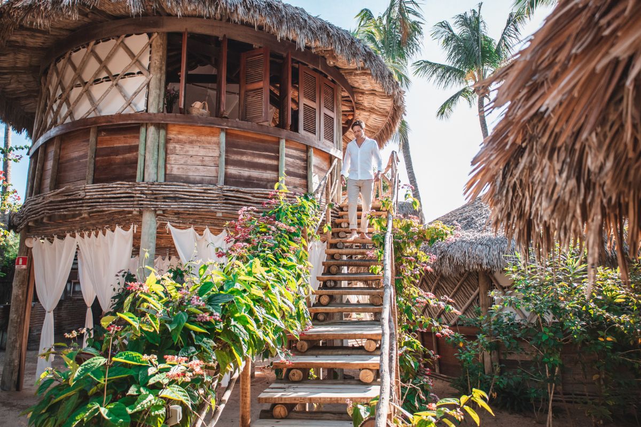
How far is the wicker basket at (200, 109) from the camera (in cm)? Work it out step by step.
Endpoints: (187, 110), (210, 112)
Real size ≈ 38.0 cm
Apparent size = √((210 − 187)² + (112 − 110)²) = 23 px
Focal length ≈ 430 px
Depth = focal length × real size / apparent size = 430 × 38.0 / 23 = 710.4 cm
